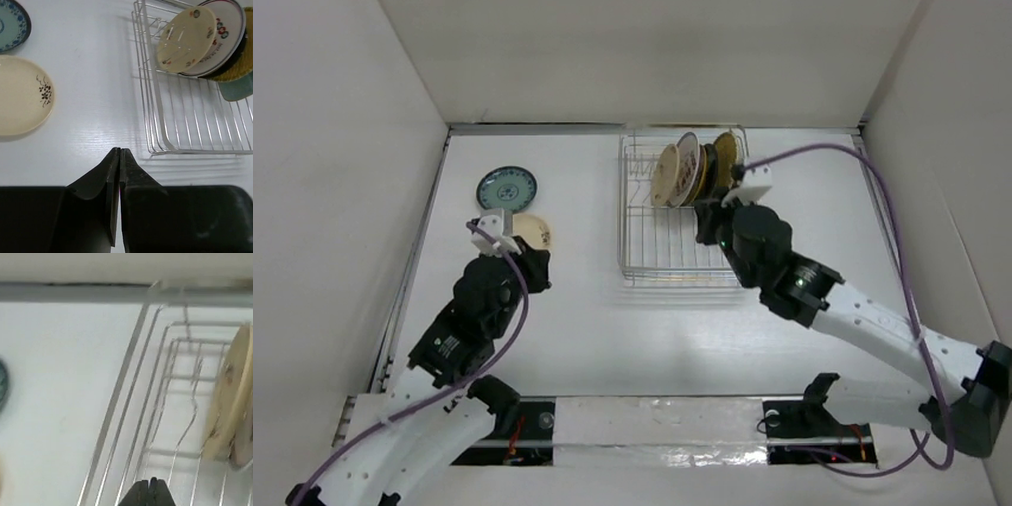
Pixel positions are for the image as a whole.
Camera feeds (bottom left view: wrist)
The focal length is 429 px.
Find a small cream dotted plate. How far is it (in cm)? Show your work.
Location: (230, 396)
Edge pixels: (211, 459), (250, 325)
Apparent size = sqrt((250 - 211)^2 + (459 - 325)^2) = 140 px
Real size ≈ 13.5 cm
Depth = focal length * real size / apparent size = 429 * 13.5 / 140 = 41.4 cm
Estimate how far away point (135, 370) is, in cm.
59.0
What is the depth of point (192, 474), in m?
0.49
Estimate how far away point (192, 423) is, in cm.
52.9
